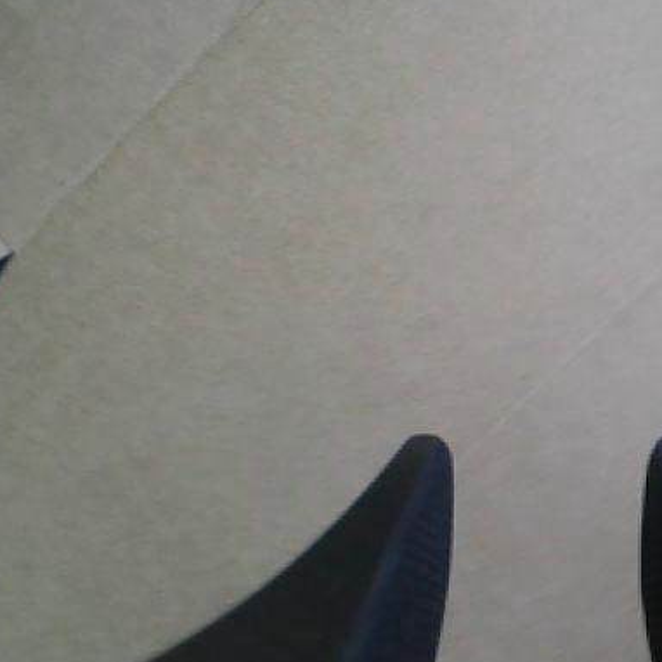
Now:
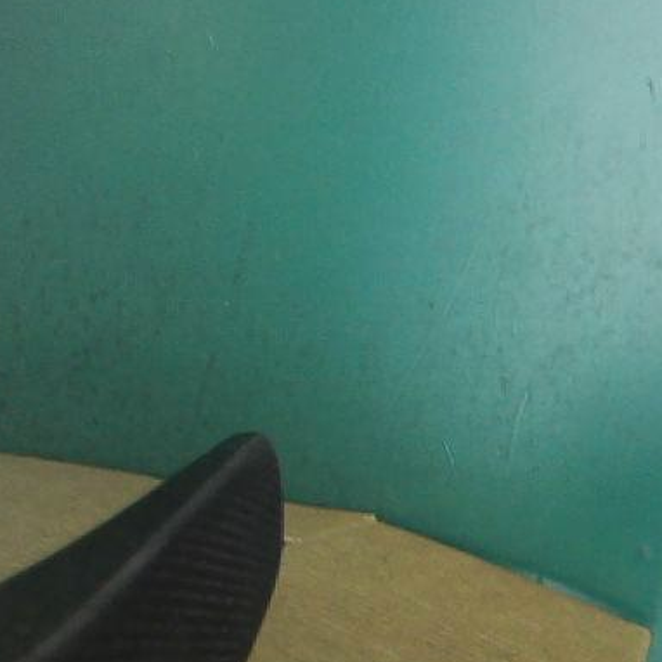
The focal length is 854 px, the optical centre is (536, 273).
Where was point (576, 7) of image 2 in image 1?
out of view
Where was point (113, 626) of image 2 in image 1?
on the gripper
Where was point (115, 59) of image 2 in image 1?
out of view
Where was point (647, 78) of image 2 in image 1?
out of view
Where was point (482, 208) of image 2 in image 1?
out of view
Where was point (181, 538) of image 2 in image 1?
on the gripper
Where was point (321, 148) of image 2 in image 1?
out of view
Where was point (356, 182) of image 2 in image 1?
out of view
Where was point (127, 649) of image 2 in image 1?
on the gripper
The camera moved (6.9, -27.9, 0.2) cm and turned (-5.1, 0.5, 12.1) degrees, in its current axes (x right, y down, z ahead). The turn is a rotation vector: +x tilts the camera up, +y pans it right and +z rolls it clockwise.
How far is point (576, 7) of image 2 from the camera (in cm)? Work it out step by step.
Match in image 1: out of view, so can't triangulate
Depth ≈ 32.9 cm
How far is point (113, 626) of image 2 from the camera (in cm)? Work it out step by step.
Match in image 1: it moves with the camera, so can't triangulate
Depth ≈ 7.8 cm
